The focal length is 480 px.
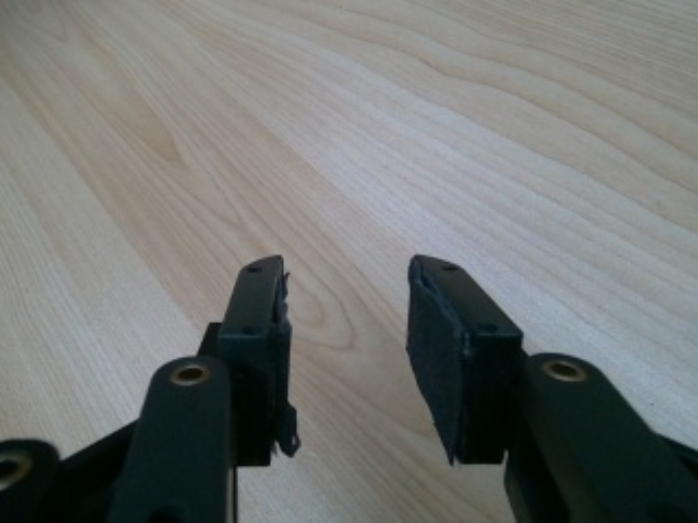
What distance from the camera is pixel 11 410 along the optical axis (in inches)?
6.41

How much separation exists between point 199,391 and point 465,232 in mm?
125

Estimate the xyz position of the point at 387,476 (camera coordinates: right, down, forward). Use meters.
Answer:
(0.011, 0.061, 0.137)

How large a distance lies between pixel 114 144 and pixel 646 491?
23.6 cm

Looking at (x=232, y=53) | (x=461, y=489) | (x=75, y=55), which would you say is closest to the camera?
(x=461, y=489)

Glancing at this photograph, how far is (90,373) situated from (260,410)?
4.82 inches

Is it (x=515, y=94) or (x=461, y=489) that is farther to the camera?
(x=515, y=94)

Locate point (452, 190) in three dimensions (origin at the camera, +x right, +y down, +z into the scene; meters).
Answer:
(0.038, -0.026, 0.178)

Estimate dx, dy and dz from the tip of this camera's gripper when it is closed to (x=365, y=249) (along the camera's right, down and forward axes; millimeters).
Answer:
(7, -11, 60)

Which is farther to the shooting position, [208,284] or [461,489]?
[208,284]

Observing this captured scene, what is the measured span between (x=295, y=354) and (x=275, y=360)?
0.082 metres

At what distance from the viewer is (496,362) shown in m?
0.073

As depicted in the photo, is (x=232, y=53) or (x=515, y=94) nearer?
(x=515, y=94)

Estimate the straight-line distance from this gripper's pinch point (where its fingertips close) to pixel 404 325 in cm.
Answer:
5.0

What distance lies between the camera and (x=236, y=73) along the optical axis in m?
0.229

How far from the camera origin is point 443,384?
0.274 ft

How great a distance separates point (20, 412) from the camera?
16.2 centimetres

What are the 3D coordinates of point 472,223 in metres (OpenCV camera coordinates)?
(0.043, -0.013, 0.171)

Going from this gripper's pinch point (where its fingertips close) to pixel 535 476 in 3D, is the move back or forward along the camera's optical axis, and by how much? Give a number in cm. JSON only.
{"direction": "back", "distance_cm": 4.4}

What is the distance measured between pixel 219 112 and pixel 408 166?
0.314 feet

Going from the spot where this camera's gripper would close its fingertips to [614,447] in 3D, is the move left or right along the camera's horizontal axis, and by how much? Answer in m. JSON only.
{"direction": "right", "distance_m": 0.032}

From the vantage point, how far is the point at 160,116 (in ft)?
0.734

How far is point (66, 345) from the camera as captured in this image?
0.565 feet

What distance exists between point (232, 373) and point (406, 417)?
0.084 metres

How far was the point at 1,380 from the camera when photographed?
0.170 metres

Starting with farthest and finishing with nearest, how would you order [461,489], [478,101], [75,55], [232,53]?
[75,55]
[232,53]
[478,101]
[461,489]

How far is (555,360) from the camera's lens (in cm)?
7.4
